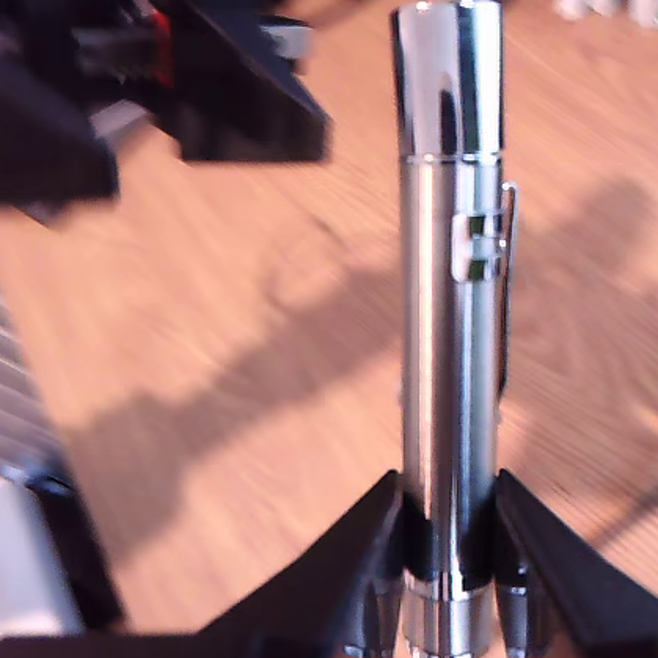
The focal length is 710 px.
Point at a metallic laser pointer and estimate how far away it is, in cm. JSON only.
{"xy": [459, 209], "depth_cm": 10.6}
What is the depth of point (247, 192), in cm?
53.8
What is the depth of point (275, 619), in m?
0.08
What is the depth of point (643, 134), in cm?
43.6
